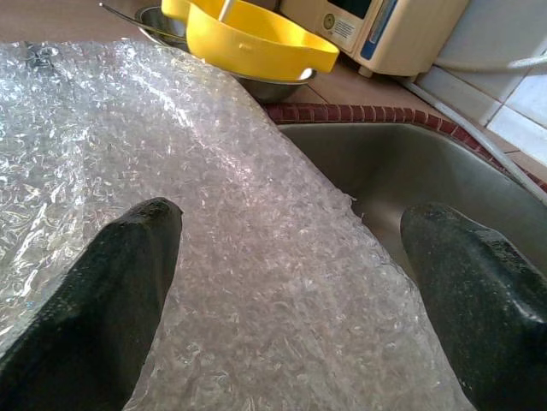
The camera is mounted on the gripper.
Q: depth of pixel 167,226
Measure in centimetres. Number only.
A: 8.9
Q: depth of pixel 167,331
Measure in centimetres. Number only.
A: 9.7
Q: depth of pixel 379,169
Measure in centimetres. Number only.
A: 45.6
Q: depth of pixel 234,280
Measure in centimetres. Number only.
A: 11.7
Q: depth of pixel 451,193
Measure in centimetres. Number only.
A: 43.5
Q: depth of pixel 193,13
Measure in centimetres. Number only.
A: 26.2
